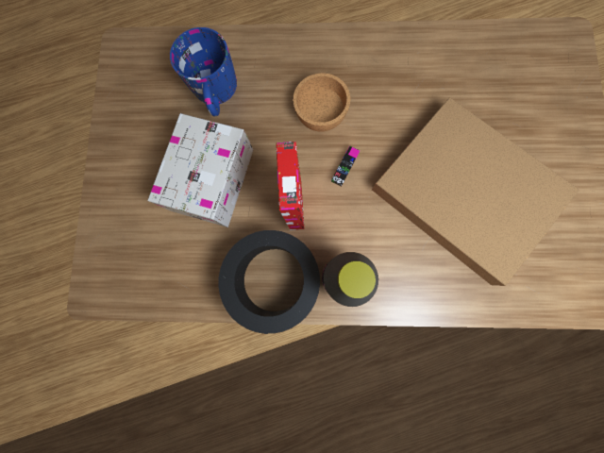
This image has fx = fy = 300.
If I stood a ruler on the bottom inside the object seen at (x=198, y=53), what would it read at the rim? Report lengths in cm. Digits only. 5.6
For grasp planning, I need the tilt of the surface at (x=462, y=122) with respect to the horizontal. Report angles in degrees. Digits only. 0
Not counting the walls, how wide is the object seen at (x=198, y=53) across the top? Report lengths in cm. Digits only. 6.6
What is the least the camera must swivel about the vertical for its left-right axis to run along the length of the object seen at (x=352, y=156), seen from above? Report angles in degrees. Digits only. 62
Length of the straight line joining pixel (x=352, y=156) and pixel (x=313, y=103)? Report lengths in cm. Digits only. 9.3
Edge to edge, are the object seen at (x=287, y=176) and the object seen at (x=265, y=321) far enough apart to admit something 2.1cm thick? no
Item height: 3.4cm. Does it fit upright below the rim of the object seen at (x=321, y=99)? no
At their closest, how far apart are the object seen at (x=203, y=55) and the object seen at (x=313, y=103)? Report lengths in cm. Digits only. 8.3
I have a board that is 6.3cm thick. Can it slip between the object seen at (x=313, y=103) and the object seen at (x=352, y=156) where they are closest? no
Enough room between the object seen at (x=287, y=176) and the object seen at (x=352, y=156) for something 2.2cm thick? yes
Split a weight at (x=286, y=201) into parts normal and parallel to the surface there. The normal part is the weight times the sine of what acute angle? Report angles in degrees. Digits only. 90
